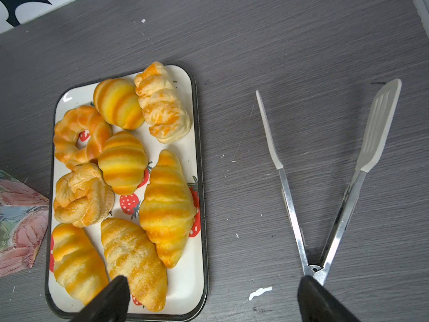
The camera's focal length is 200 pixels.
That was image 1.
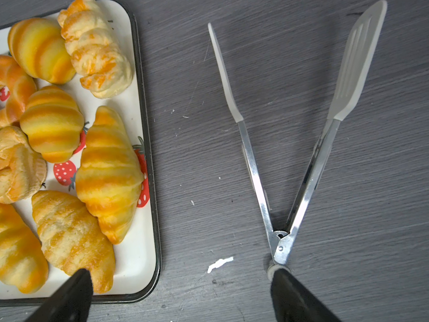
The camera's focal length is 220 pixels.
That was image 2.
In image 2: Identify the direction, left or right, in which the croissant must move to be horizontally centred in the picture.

right

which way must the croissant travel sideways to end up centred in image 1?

right

